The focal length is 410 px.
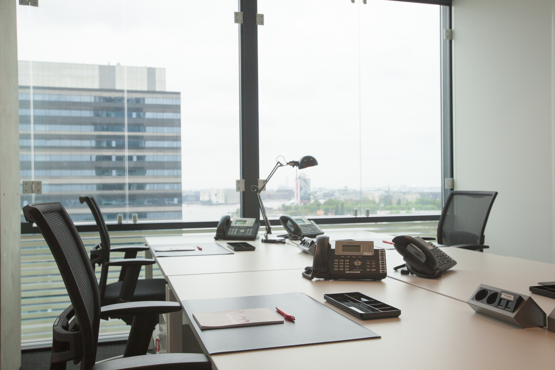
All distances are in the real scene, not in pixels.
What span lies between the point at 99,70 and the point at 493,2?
137 inches

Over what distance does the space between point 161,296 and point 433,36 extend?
11.8ft

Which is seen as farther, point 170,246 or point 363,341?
point 170,246

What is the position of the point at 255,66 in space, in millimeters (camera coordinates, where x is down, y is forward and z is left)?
(-1049, 3643, 194)

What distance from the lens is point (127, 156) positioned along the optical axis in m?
3.42

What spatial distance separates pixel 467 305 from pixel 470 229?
1997 millimetres

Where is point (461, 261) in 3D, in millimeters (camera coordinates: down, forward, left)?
(391, 2104, -940)

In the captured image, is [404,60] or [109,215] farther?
[404,60]

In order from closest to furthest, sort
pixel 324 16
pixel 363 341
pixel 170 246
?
pixel 363 341 → pixel 170 246 → pixel 324 16

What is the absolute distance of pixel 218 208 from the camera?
3.63 metres

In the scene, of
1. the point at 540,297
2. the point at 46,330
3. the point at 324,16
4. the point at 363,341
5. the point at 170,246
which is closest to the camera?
the point at 363,341

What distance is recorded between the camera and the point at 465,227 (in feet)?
10.4

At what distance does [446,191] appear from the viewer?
420 centimetres

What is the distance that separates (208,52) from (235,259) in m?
2.11

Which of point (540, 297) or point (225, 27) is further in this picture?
point (225, 27)

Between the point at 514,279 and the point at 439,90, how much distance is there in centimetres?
295

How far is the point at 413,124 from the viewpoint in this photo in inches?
162

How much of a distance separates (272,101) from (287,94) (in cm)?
16

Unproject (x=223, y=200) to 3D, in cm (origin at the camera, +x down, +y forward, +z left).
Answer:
(14, 364, 48)

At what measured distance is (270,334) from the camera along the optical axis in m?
1.03

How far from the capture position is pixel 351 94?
393 cm

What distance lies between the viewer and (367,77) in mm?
3975

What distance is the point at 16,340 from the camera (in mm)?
2732
